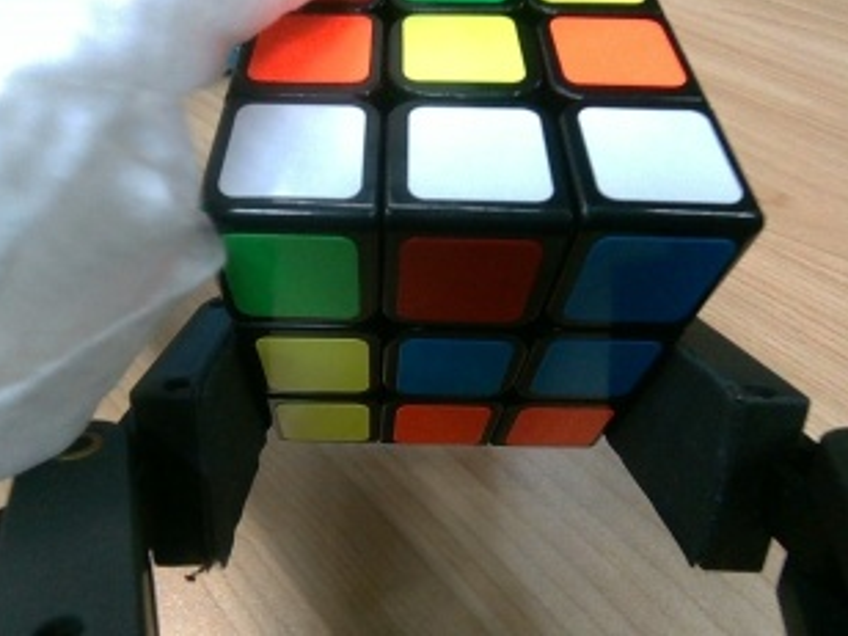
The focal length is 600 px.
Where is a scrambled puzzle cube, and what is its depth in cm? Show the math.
Position in the image: (466, 210)
Endpoints: (210, 210), (758, 210)
Size in pixels = 758 − 210 = 548 px
Actual size ≈ 5.2 cm
Depth = focal length × actual size / size in pixels = 600 × 5.2 / 548 = 5.7 cm
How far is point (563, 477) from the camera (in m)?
0.148
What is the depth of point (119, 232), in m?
0.066
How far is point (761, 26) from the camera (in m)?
0.271
